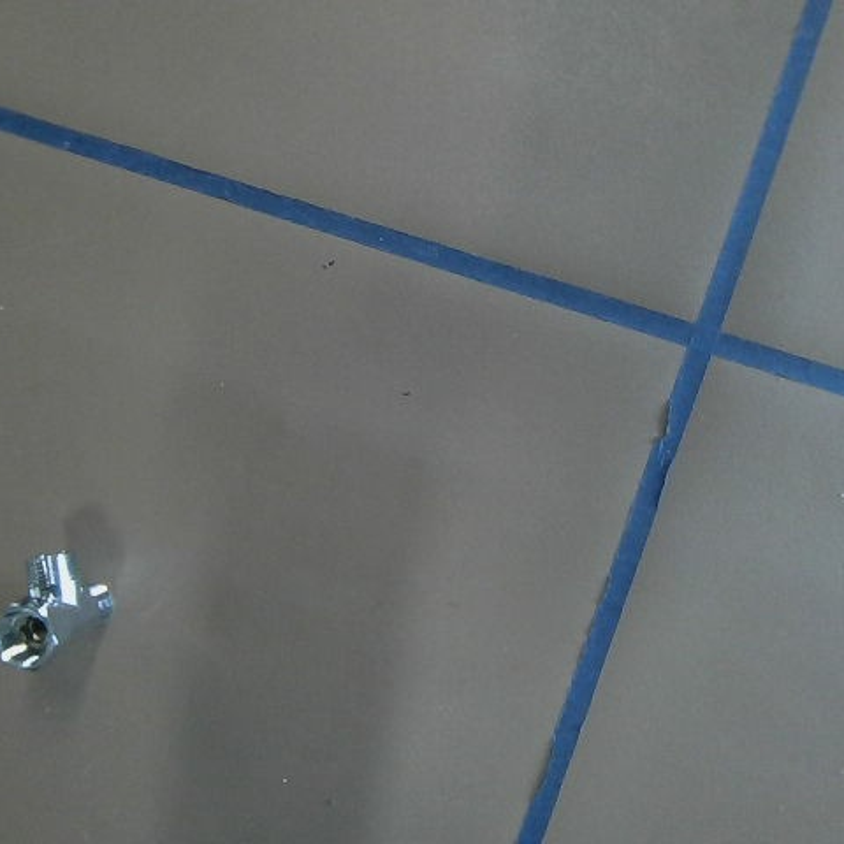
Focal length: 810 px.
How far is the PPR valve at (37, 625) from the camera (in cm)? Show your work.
True size ≈ 4.3 cm
Opposite edges: (5, 663), (78, 577)
Size in the image = √((78 - 5)² + (663 - 577)²) = 113 px
Depth = focal length · true size / size in the image = 810 · 4.3 / 113 = 30.8 cm
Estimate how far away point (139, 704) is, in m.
0.357
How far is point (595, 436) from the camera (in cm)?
34.0
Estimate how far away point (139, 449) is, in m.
0.357
